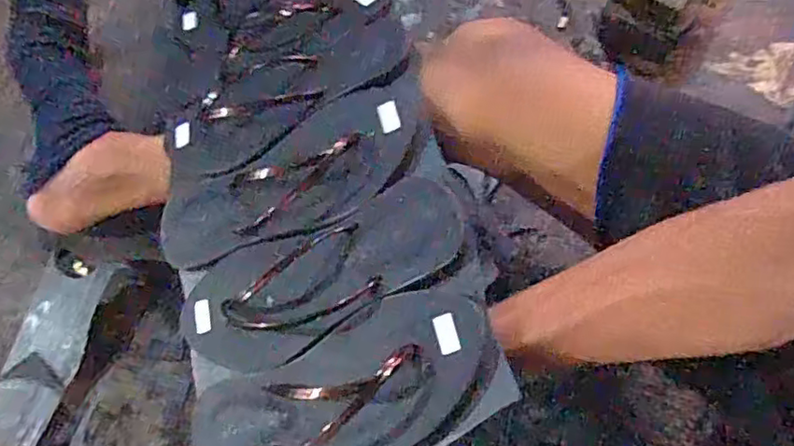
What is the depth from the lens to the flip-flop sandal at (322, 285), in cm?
45.1
